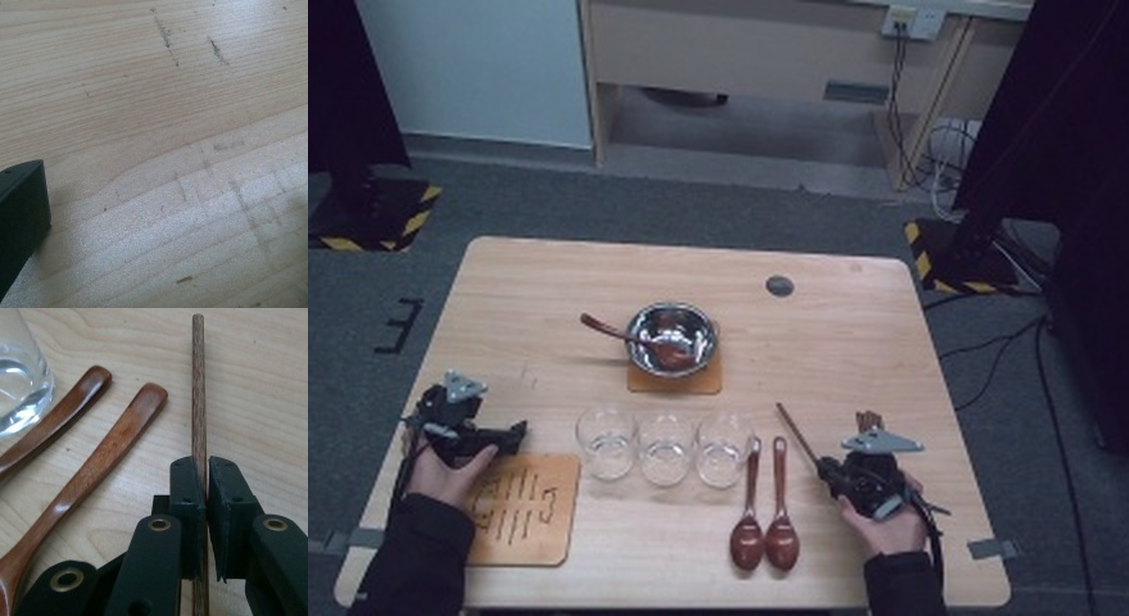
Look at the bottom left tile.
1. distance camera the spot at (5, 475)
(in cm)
Approximately 14.3 centimetres
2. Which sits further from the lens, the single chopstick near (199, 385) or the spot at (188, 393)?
The spot at (188, 393)
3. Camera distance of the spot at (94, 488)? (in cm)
Approximately 14.0 centimetres
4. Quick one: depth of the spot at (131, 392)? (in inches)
Approximately 6.5 inches
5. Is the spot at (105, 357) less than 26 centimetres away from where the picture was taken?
Yes
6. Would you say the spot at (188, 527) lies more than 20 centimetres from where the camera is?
No
